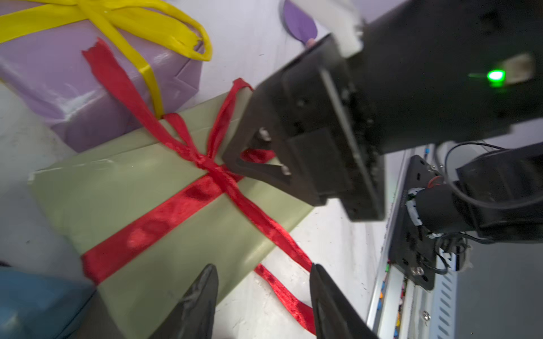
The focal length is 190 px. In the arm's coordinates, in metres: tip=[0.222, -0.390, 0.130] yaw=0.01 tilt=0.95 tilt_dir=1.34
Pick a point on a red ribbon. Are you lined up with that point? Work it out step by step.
Red ribbon: at (119, 249)
Going straight down, the gripper lands at: (245, 271)
Gap right in the picture ≈ -0.080 m
Gap up in the picture ≈ 0.013 m
Picture right, in the arm's axes = (cos(yaw), sin(yaw)) = (cos(0.01), sin(0.01)) = (1.000, 0.010)
Picture up, in the arm's axes = (-sin(yaw), cos(yaw)) = (-0.010, 1.000)
Move = gap right × picture right + gap up × picture up = -0.080 × (1.000, 0.010) + 0.013 × (-0.010, 1.000) = (-0.080, 0.012) m
Goal = tip + move = (0.222, -0.390) + (-0.080, 0.012) = (0.142, -0.378) m
Length of the move = √((-0.080)² + 0.012²) = 0.081 m
Lined up (within 0.02 m)? 0.081 ≥ 0.02, so no
